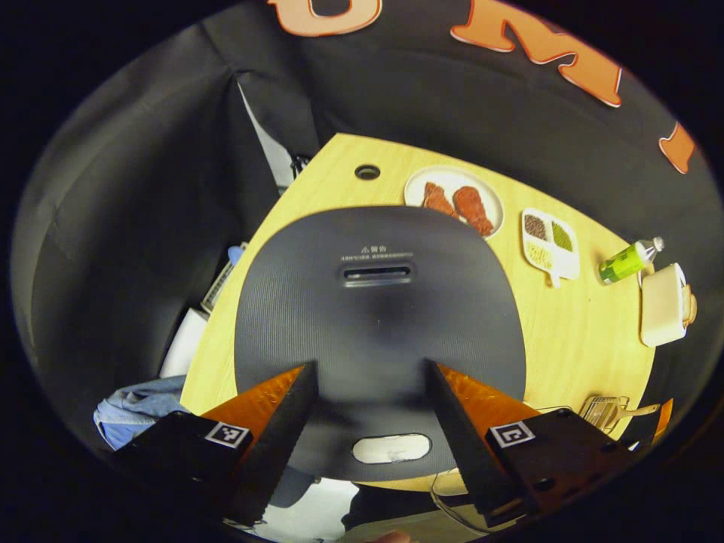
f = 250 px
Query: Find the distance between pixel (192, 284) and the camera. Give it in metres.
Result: around 0.817 metres
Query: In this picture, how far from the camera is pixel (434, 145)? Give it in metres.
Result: around 0.515 metres
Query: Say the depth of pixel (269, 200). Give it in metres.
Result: around 1.168 metres
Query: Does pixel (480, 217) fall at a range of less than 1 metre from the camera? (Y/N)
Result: Y
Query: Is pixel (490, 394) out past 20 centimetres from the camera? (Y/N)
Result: N
